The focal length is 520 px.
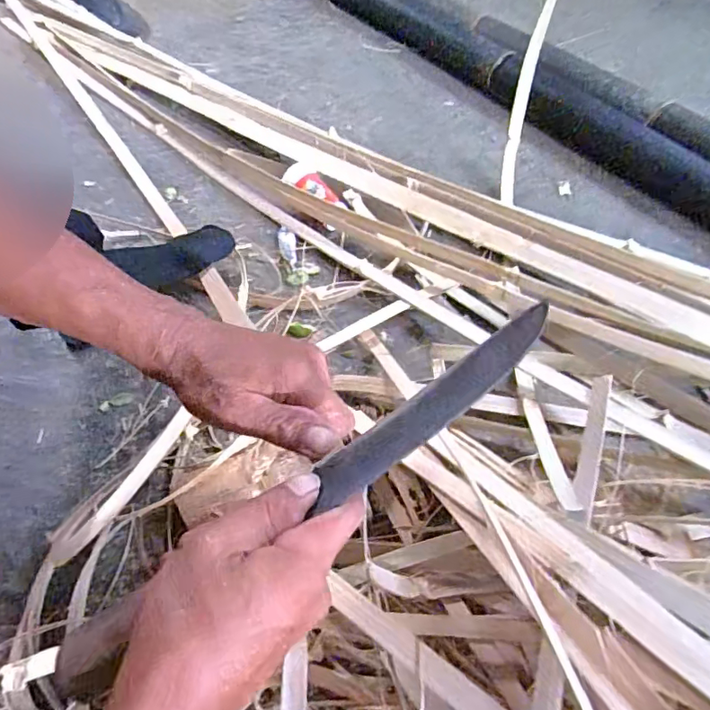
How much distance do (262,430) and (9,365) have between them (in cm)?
50.1

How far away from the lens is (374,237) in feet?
2.250

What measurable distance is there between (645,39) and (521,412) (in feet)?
3.080

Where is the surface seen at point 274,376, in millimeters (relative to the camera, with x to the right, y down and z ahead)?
(-48, 12, 309)

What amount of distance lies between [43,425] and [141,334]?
0.355 m

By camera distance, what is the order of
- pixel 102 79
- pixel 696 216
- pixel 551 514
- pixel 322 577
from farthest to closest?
pixel 102 79
pixel 696 216
pixel 551 514
pixel 322 577

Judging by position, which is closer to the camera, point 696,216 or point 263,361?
point 263,361

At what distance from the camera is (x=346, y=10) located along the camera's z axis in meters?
1.168

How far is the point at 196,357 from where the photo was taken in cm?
31.1

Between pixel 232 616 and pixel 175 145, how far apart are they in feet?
2.825

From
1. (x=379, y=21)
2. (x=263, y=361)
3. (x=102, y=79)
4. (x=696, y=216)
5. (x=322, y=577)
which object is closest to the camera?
(x=322, y=577)

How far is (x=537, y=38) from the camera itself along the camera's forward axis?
0.768 meters

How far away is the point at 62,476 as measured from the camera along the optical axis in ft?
1.798

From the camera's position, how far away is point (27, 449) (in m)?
0.564

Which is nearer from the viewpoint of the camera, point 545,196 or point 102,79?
point 545,196

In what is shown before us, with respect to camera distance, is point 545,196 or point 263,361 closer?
point 263,361

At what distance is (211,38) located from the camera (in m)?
1.126

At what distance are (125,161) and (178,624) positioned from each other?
83.9cm

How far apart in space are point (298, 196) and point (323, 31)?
581 millimetres

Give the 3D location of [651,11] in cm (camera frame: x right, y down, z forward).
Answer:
(63.5, -73.7, 111.9)

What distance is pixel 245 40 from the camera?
1118mm

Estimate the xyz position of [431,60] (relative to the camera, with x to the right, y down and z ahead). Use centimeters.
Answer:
(14.8, -56.8, 100.6)

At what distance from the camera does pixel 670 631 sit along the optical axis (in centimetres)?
35.0
